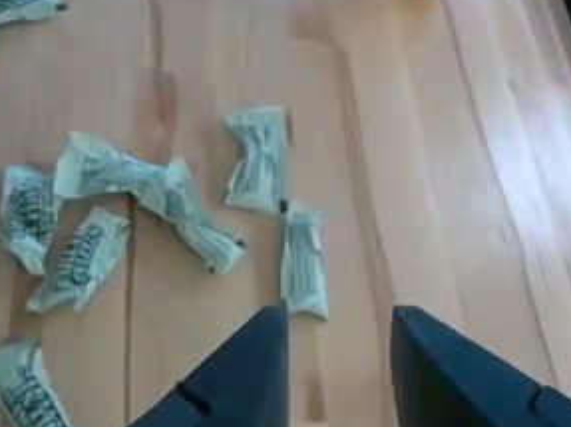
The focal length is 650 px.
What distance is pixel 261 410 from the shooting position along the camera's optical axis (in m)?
0.068

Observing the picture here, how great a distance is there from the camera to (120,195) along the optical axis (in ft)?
0.940

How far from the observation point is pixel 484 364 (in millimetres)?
83

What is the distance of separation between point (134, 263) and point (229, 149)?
0.082 metres

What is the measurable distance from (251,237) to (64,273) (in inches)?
3.54

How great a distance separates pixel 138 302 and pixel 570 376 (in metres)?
0.238

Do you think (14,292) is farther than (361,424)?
No

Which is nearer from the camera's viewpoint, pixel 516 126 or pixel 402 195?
pixel 402 195

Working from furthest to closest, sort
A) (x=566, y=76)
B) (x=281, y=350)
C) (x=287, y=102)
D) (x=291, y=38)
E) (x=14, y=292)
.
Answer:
(x=566, y=76), (x=291, y=38), (x=287, y=102), (x=14, y=292), (x=281, y=350)

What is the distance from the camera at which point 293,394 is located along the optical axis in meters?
0.279

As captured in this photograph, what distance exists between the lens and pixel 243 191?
31.0 cm

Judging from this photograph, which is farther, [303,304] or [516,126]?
[516,126]

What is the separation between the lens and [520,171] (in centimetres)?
41.6

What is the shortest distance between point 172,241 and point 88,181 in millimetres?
44

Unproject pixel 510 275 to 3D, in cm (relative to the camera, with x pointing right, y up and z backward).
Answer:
(12.9, -3.5, -36.9)

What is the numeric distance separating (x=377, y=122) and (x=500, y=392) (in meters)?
0.316

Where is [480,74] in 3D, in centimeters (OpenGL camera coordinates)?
(13.4, 9.6, -44.7)

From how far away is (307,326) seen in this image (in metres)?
0.297

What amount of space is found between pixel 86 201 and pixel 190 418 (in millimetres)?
226

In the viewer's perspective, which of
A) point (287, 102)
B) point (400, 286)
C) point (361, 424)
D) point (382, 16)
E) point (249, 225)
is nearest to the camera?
point (361, 424)

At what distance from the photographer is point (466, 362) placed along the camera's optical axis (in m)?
0.084

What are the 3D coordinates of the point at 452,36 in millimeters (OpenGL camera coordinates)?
(117, 124, -455)

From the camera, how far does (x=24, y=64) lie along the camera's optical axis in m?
0.299
